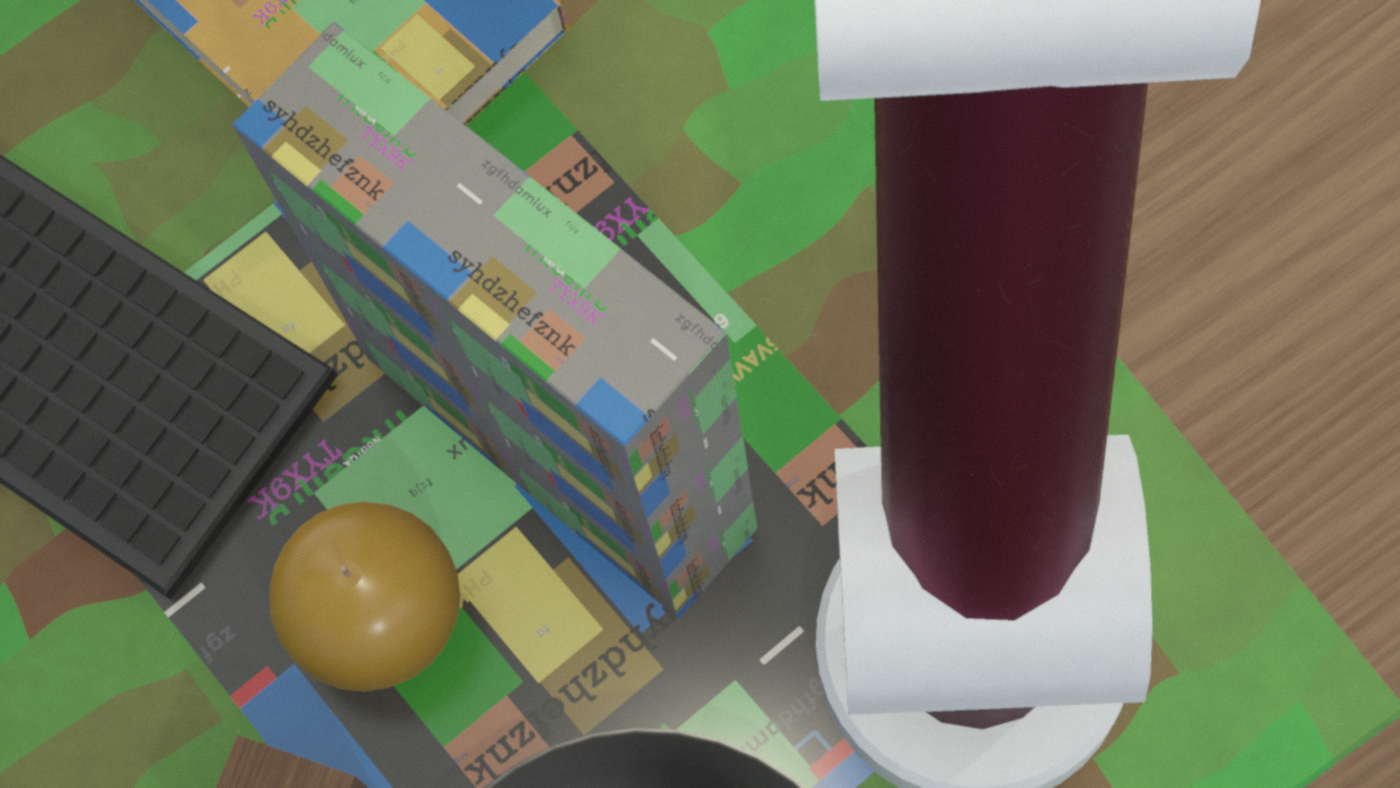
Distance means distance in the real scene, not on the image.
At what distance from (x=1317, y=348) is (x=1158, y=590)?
966mm

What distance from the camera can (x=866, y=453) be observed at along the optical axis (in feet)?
3.14

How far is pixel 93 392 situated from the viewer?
3.782 feet

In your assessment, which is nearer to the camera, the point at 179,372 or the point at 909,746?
the point at 909,746

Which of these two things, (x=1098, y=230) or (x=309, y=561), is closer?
(x=1098, y=230)

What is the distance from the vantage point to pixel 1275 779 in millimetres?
1079

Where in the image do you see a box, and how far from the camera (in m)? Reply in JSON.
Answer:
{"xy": [511, 317], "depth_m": 0.884}

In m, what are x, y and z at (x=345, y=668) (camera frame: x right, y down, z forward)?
(-0.153, 0.118, 1.061)

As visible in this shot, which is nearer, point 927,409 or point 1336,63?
point 927,409

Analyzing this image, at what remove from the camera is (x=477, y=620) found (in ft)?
3.69

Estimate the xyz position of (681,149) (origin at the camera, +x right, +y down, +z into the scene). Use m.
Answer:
(-0.009, -0.119, 1.193)

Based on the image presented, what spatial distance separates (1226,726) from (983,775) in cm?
11.9

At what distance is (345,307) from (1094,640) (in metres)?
0.37

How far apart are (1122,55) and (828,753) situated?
50.9 centimetres

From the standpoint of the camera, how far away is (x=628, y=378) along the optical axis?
874 millimetres

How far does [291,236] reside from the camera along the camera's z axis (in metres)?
1.19

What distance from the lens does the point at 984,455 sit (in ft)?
2.72

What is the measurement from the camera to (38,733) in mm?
1121
